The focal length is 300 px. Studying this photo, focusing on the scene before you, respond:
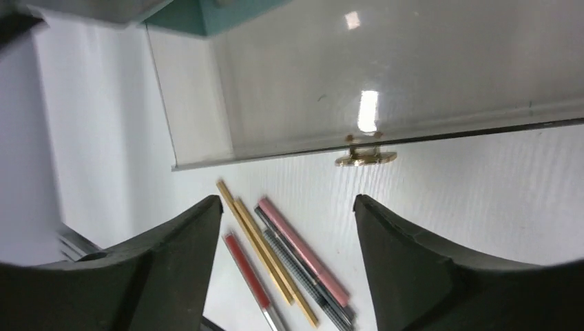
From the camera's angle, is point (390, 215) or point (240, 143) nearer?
point (390, 215)

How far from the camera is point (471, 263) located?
0.213 feet

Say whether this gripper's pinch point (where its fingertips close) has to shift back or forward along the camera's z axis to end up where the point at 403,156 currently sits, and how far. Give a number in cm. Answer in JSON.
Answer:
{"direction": "forward", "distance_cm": 6.7}

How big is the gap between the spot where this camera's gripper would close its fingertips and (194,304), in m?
0.063

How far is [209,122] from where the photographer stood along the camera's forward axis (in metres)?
0.324

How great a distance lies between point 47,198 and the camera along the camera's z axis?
0.630 meters

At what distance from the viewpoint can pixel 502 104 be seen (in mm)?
178

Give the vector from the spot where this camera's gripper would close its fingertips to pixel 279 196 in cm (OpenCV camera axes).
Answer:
(-0.9, 1.3, 14.0)

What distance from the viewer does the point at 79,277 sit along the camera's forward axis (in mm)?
50

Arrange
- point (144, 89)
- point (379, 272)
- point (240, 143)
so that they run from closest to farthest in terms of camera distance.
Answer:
point (379, 272) → point (240, 143) → point (144, 89)

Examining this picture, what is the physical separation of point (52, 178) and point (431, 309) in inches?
30.64

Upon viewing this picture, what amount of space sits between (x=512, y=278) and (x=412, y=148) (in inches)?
6.99

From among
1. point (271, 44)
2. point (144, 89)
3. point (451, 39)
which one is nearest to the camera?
point (451, 39)

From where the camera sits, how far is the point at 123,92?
1.345 feet

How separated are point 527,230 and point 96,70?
0.537 m

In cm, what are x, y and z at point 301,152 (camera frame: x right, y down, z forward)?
(1.0, -1.2, 26.5)

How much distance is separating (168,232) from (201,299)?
4.0 centimetres

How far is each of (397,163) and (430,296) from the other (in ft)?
0.522

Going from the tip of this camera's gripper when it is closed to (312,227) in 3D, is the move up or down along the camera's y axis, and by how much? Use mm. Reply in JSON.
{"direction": "down", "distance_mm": 40}

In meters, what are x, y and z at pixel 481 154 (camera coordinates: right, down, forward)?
(0.122, -0.008, 0.189)

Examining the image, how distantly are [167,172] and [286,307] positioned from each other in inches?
8.81

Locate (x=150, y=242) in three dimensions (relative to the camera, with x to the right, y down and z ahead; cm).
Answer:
(-4.0, 2.2, 8.6)

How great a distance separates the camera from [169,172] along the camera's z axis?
0.387 meters

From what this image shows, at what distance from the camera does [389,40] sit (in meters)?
0.206

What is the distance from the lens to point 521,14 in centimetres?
16.4

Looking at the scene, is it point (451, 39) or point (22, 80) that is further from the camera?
point (22, 80)

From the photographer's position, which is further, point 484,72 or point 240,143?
point 240,143
